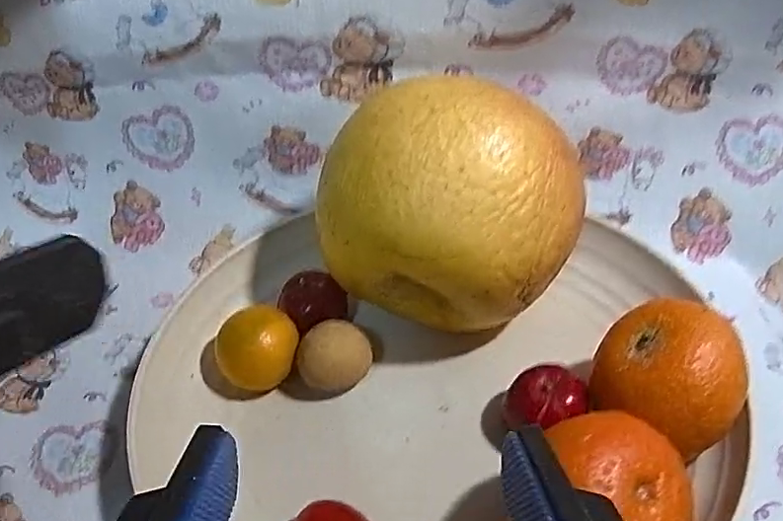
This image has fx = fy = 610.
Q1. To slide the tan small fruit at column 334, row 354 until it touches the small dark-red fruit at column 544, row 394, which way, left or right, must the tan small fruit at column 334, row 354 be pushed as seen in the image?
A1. right

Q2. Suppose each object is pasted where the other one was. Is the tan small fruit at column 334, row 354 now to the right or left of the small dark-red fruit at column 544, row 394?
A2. right

